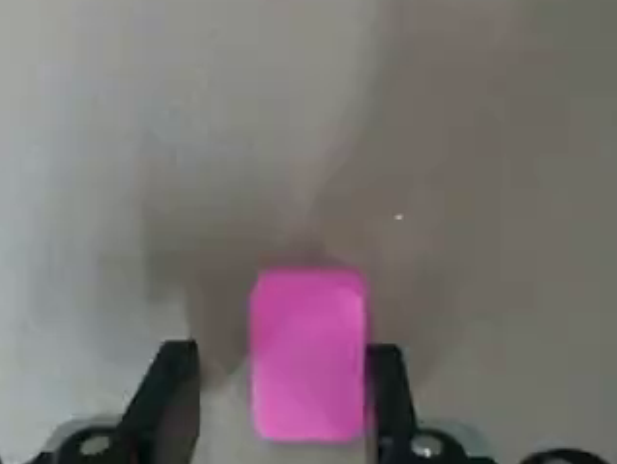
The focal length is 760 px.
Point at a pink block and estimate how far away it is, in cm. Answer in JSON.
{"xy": [309, 311], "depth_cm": 15.0}
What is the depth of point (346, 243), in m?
0.159
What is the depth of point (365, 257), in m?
0.159
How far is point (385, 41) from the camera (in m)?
0.152
